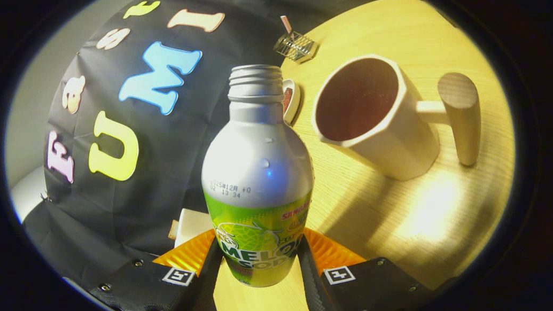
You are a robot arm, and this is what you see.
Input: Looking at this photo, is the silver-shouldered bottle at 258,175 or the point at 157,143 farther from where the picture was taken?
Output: the point at 157,143
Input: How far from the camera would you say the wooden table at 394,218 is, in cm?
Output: 14.1 cm
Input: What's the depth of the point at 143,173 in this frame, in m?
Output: 0.574 m
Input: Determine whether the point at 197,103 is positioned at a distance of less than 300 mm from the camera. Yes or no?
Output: no
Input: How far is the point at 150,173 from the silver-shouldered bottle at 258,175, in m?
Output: 0.727 m
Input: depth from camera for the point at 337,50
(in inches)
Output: 13.7 in
